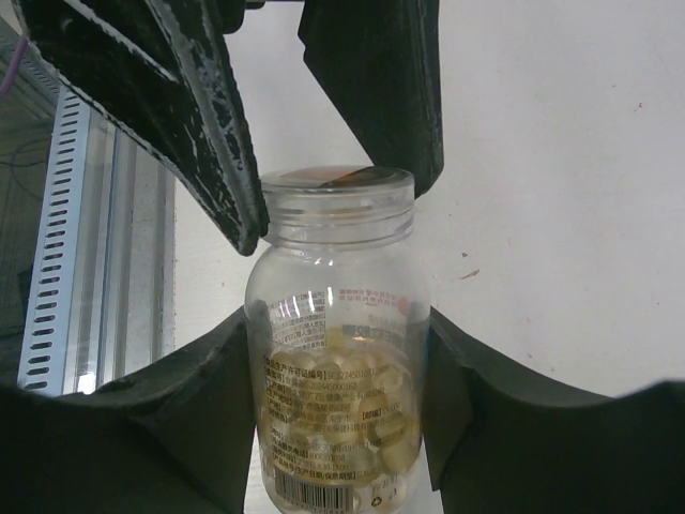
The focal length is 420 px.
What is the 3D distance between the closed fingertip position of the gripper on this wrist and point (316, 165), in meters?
0.235

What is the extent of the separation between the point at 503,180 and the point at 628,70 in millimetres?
163

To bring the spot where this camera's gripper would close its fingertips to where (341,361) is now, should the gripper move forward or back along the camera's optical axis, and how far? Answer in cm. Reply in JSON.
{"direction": "back", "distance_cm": 4.9}

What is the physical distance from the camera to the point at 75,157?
0.394 metres

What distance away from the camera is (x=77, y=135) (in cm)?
40.3

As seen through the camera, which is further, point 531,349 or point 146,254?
point 146,254

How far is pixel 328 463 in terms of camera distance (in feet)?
0.348

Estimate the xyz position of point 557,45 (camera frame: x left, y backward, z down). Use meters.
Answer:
(-0.198, -0.383, -0.199)

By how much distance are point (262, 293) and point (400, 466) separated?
0.060m

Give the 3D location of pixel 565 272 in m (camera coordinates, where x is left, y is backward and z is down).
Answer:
(-0.166, -0.310, 0.009)

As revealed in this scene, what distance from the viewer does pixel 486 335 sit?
30.0cm

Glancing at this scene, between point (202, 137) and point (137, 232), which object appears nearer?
point (202, 137)

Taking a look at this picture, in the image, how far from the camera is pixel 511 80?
1.228ft

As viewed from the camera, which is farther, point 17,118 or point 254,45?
point 17,118

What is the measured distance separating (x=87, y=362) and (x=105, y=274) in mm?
72

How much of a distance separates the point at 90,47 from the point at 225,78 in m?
0.049

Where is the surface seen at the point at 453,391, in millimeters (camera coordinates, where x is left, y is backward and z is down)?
(-25, -93, 30)

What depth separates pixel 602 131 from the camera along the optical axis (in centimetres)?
34.8

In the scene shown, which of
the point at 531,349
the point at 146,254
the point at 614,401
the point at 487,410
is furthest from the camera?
the point at 146,254

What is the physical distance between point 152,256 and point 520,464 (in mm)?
347

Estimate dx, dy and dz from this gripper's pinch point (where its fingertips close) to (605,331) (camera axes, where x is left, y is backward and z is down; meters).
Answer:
(-0.187, -0.143, 0.033)

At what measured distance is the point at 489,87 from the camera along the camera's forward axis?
0.374 metres

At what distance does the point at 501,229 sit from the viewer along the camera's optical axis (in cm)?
32.6

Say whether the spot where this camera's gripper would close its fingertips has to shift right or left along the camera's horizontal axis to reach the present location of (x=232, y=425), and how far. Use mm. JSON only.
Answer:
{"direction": "left", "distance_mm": 26}

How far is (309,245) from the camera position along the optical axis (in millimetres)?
96

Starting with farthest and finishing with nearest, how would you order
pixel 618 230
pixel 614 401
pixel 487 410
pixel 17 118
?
1. pixel 17 118
2. pixel 618 230
3. pixel 487 410
4. pixel 614 401

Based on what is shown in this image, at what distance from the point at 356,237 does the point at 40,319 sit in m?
0.356
